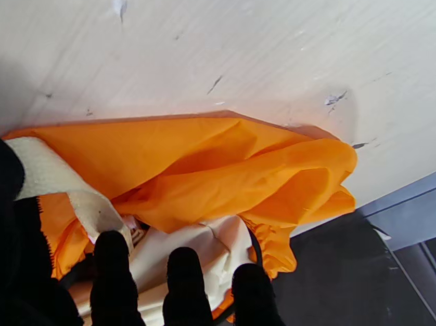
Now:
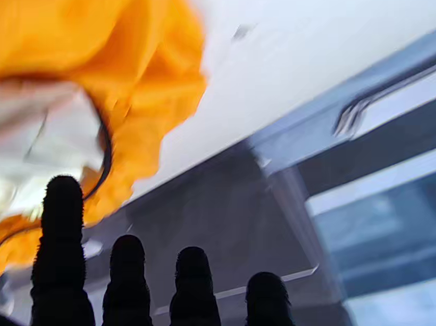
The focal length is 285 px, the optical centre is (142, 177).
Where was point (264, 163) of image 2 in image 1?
[386, 235]
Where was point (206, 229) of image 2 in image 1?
[317, 306]
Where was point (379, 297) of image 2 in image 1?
out of view
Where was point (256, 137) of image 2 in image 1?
[371, 207]
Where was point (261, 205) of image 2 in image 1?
[388, 286]
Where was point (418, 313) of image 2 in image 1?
out of view
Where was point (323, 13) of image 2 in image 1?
out of view
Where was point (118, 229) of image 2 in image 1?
hidden
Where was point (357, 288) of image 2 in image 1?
out of view
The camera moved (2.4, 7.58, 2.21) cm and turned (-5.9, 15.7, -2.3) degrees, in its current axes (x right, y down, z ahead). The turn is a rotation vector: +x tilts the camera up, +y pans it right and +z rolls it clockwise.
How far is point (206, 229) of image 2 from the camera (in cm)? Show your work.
In image 1: (317, 306)
Lens distortion: small
With the camera's turn undone = (317, 306) rotated by (5.9, -15.7, 2.3) degrees = (215, 265)
Parallax in y = 265 - 229 = 36 px
Pixels from centre = 265 - 177 = 88 px
Depth = (focal length * move down - pixels from centre * move ahead) / parallax = (285 * 7.58 - 88 * 2.21) / 36 = (2160.3 - 194.48) / 36 = 1965.82 / 36 = 54.6 cm
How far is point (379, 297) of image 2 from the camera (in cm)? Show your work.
In image 1: out of view, so can't triangulate
Depth by eye ≈ 40.1 cm
